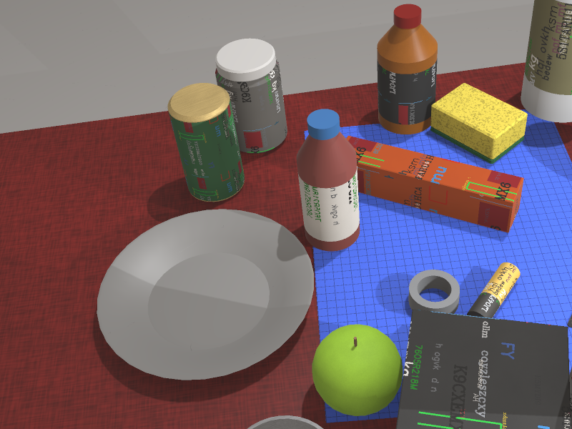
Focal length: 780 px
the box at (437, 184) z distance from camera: 0.80 m.
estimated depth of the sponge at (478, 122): 0.87 m.
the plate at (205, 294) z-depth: 0.78 m.
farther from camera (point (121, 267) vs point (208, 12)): Point (208, 12).
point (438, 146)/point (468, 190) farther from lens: Point (438, 146).
